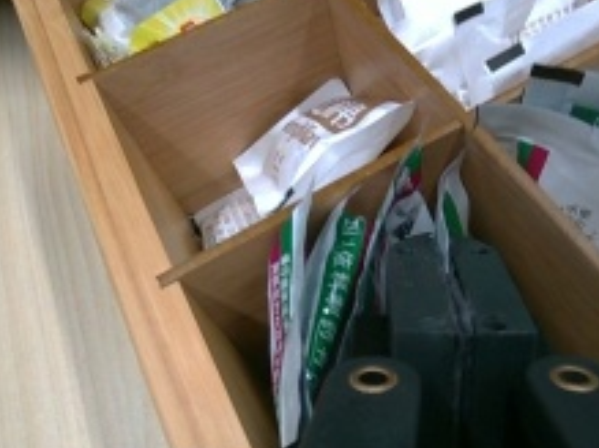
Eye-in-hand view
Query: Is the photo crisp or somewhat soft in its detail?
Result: The photo is somewhat soft and blurry, with fine print hard to read.
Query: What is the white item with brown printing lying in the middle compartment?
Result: A small packet
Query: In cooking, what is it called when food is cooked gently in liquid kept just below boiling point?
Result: Simmering
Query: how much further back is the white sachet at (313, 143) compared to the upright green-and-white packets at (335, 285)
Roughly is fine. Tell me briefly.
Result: 5 cm more distance.
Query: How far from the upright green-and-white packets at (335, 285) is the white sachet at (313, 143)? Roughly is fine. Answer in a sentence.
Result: That's roughly 6 cm.
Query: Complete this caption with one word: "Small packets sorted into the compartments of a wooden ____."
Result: Organizer
